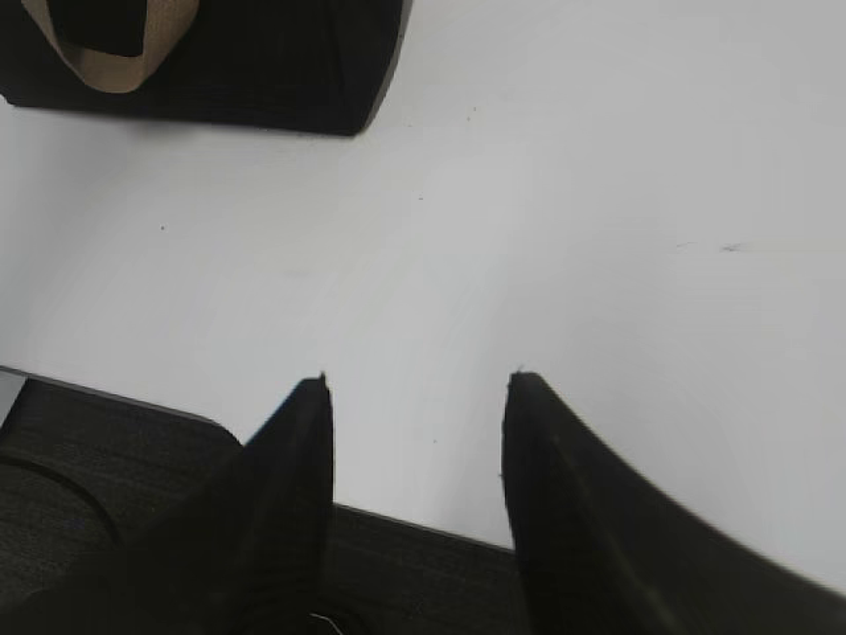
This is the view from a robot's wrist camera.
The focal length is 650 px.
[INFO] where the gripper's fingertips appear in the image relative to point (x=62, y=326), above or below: below
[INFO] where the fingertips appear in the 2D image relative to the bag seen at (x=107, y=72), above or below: below
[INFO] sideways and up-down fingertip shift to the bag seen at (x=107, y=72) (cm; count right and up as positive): [-16.4, 3.6]
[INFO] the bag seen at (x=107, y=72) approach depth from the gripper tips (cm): 27.8
